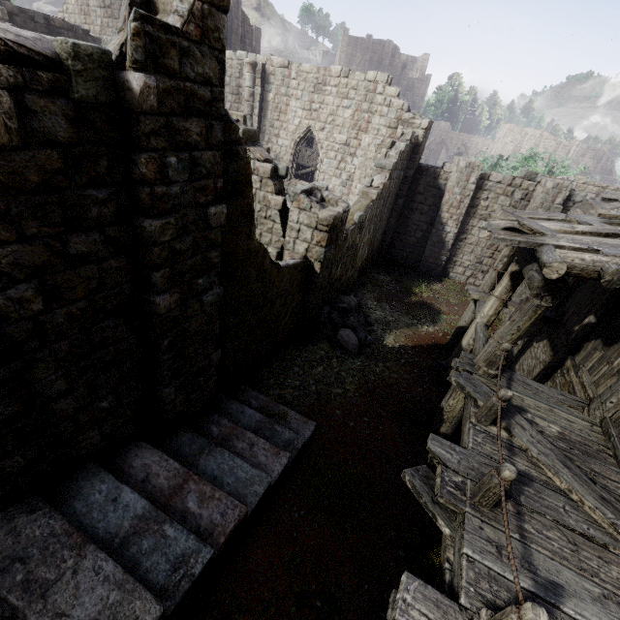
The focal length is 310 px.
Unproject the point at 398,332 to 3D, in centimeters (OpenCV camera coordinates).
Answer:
(353, 91, 1234)

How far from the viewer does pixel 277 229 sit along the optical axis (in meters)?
9.90

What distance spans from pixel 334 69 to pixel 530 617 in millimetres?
19836

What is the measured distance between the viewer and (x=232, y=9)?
25703 mm

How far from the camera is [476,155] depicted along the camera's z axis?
56.4 metres

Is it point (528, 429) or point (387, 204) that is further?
point (387, 204)

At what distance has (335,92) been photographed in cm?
1620

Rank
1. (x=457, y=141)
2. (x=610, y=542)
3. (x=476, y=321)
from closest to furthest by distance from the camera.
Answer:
(x=610, y=542) → (x=476, y=321) → (x=457, y=141)

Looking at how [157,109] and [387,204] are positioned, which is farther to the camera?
[387,204]

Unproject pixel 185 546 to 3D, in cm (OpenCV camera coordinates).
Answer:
(-163, 310, 406)

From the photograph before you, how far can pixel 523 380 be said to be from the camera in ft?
21.7

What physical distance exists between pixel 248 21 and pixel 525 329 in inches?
1410

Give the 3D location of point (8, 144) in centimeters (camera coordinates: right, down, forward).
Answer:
(-248, -136, 254)

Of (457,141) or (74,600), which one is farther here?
(457,141)

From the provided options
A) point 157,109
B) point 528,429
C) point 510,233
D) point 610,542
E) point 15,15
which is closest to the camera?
point 157,109

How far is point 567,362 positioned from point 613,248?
11.2 feet

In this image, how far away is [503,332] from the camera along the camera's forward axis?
6273mm

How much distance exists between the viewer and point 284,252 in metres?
9.67

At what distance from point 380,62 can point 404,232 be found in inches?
2658

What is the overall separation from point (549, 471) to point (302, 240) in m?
7.45

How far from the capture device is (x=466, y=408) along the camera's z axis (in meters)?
5.84

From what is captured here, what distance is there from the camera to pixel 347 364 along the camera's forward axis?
10047mm

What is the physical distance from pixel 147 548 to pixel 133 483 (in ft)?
3.77
